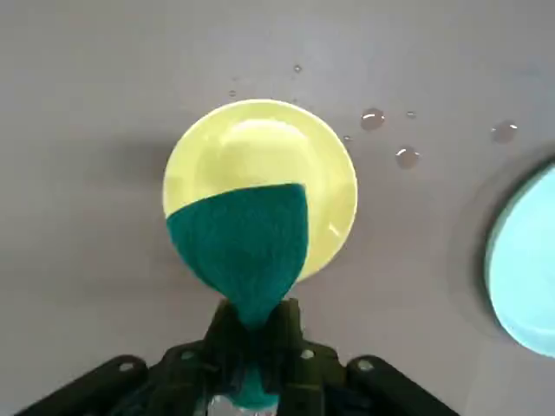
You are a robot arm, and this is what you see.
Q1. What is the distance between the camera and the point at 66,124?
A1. 232 mm

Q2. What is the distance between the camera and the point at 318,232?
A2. 228 mm

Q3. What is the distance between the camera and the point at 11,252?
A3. 256 mm

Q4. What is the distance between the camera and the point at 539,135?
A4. 248 mm

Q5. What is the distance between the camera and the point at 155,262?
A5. 263 mm

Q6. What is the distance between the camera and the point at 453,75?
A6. 234 mm

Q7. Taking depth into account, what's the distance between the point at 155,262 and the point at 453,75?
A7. 260 mm

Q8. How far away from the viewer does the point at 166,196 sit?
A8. 203 mm

